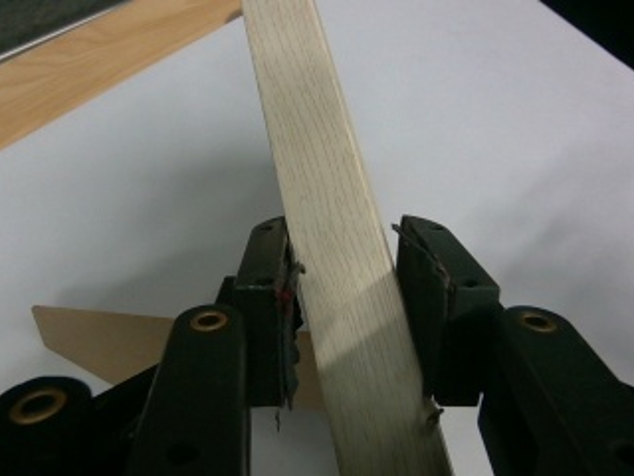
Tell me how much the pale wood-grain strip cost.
Can't tell from the photo.
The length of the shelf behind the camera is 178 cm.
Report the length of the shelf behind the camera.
The shelf behind the camera is 178 cm long.
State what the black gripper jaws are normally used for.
Grasping and holding objects.
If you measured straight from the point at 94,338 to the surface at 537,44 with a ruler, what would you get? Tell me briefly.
~0.449 m
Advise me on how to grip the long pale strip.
Squeeze its long sides evenly and gently.
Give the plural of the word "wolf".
Wolves.
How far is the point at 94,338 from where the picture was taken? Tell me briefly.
Around 0.219 m.
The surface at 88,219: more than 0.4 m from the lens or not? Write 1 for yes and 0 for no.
0
